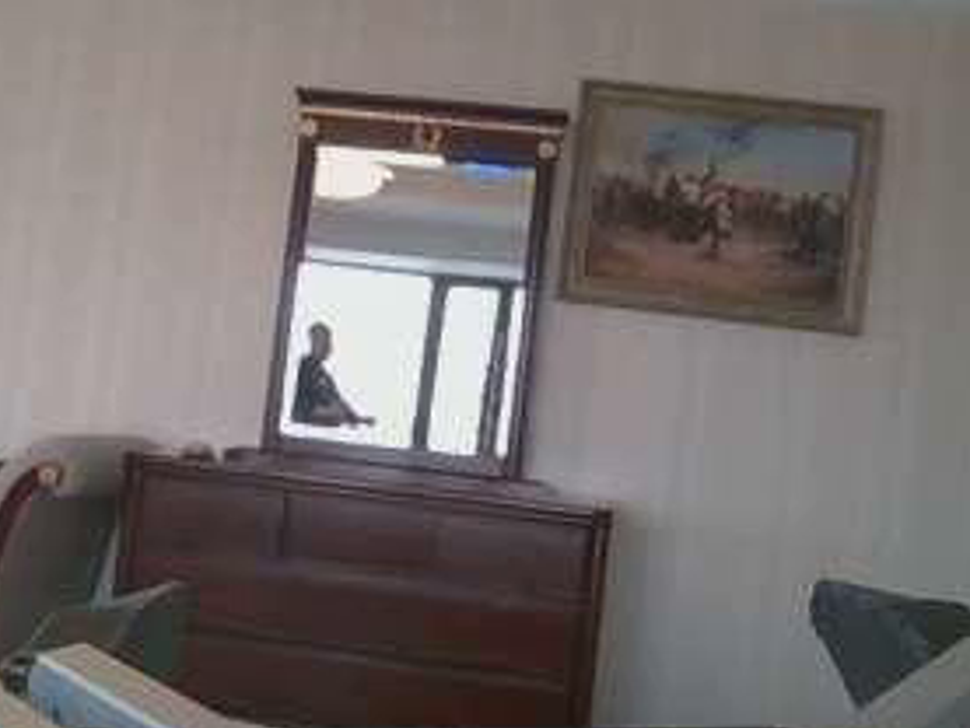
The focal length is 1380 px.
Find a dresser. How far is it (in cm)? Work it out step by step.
Location: (372, 596)
Endpoints: (116, 570), (597, 621)
Size in the image = √((597 − 116)² + (621 − 570)²) = 484 px
Actual size ≈ 112.9 cm
Distance from the camera = focal length × actual size / size in the image = 1380 × 112.9 / 484 = 321.9 cm
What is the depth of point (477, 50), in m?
3.78
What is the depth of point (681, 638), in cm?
357.5
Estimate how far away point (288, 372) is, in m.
3.70
